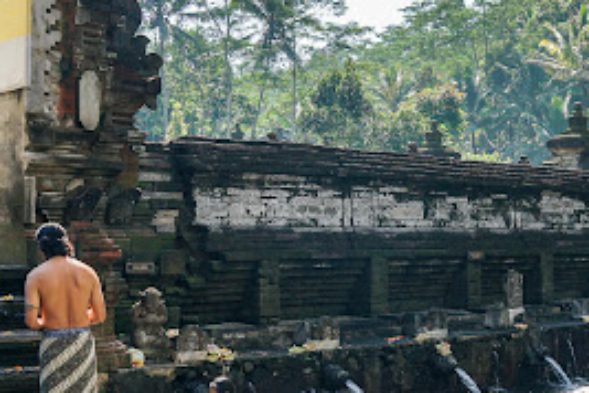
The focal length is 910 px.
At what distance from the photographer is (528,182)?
48.9 ft

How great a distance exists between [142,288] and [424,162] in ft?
16.4

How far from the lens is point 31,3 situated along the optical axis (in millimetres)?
8939

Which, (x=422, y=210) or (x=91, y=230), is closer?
(x=91, y=230)

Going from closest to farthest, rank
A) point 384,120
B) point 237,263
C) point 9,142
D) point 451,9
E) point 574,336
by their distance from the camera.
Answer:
1. point 9,142
2. point 237,263
3. point 574,336
4. point 384,120
5. point 451,9

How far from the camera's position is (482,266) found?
14.0 meters

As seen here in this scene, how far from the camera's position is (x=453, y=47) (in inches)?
2491

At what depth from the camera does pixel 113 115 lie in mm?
9620

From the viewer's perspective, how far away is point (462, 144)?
5862 centimetres

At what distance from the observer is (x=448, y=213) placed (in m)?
13.6

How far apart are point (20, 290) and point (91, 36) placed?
104 inches

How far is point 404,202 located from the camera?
12.9 m

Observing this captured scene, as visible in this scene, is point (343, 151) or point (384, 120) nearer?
point (343, 151)

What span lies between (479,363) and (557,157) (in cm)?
1228

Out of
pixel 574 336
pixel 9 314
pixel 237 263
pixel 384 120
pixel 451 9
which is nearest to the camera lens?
pixel 9 314

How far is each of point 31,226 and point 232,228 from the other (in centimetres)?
269

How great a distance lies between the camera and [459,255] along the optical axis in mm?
13578

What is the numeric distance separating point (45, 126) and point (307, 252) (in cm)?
382

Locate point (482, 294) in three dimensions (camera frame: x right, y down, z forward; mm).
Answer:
(2939, 1537, 14000)

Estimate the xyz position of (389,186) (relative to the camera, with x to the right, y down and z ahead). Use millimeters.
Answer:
(1335, -134, 12667)

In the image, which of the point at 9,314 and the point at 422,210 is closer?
the point at 9,314

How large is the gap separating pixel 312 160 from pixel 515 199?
4.64m

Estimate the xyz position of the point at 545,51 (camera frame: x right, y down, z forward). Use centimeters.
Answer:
(1552, -889, 5549)
